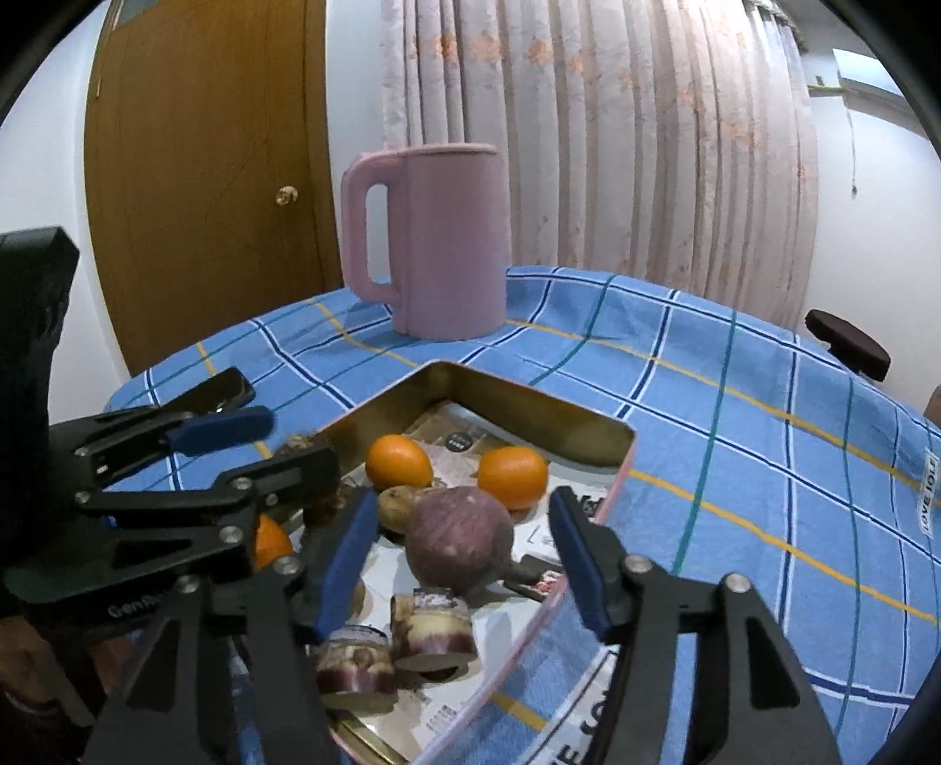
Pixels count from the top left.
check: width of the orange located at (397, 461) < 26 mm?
no
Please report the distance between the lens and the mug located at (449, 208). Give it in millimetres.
324 mm
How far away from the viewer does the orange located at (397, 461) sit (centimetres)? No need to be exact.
20 cm
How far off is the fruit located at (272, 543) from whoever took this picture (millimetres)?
143 mm
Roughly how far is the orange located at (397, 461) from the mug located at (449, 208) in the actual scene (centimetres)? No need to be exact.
26 cm
